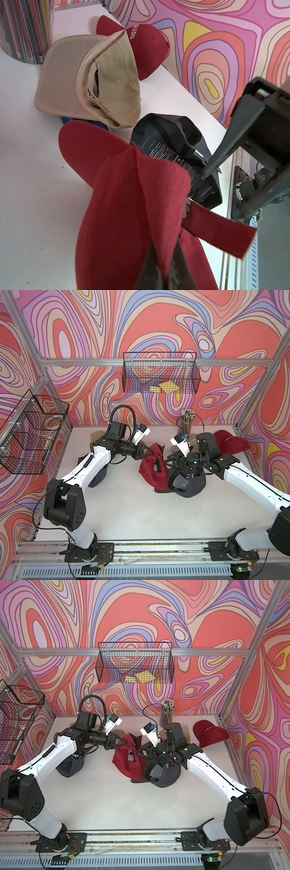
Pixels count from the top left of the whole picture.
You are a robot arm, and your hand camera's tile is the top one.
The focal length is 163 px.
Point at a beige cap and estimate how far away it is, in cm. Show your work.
Pixel: (91, 82)
Opposite edges: (36, 90), (138, 76)
Span in the image = √((138 − 36)² + (90 − 76)²) = 103 px
Physical span ≈ 22.4 cm
Depth = focal length × physical span / span in the image = 163 × 22.4 / 103 = 35.4 cm
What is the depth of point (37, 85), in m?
0.328
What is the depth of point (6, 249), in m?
0.213
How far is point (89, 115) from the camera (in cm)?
29.8
